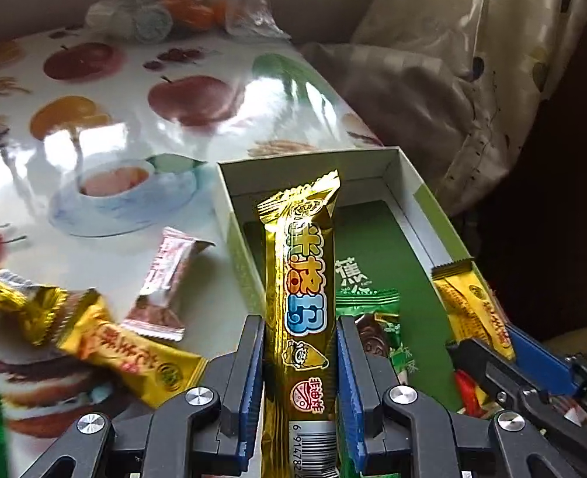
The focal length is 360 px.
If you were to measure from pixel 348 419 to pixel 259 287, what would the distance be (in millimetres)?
101

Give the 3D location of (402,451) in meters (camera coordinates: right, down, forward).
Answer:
(0.023, 0.045, 0.065)

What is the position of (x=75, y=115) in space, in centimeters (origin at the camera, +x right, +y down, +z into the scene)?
(-19.0, -10.7, 25.8)

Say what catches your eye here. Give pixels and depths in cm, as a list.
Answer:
- long gold snack bar [298,341]: 10.6 cm
- white-and-green box [234,241]: 20.2 cm
- fruit-print tablecloth [65,123]: 25.1 cm
- gold packet [129,348]: 15.8 cm

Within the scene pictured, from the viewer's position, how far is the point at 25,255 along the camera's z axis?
7.22 inches

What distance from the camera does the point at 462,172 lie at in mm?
548

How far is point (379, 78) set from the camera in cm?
52.8

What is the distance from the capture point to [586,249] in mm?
638

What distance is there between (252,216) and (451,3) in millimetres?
578

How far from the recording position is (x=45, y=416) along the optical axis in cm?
13.9

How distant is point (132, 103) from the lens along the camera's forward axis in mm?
282

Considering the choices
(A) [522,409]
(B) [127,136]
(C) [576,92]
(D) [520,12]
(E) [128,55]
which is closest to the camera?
(A) [522,409]

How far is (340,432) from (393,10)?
663mm

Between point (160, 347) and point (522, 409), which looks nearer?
point (522, 409)

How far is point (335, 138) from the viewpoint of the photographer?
1.041 ft

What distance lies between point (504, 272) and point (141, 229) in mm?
902

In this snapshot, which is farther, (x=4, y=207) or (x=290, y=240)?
(x=4, y=207)

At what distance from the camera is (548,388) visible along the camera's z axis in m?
0.136
